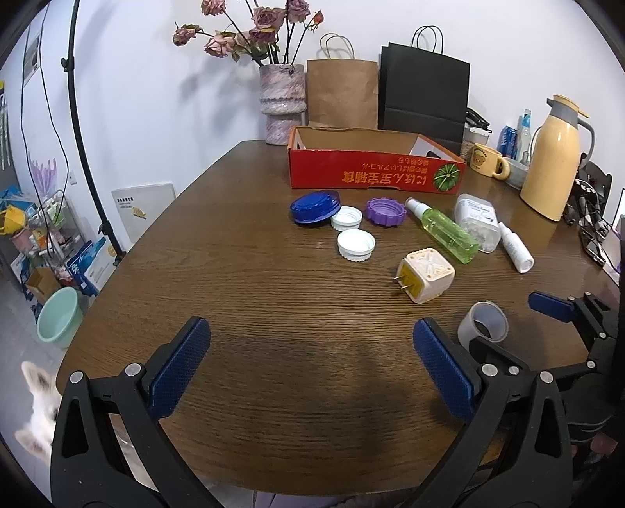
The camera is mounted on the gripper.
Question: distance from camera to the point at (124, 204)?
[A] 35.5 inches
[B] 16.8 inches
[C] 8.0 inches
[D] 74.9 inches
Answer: [A]

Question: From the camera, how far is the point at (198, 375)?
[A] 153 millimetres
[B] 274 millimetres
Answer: [A]

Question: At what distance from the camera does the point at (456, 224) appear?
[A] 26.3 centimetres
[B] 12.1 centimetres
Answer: [A]

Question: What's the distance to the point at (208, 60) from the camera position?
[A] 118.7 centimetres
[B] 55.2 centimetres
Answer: [B]

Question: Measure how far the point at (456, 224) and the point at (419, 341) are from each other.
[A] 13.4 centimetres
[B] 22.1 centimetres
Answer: [B]

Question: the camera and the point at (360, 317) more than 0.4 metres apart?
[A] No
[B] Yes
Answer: [A]

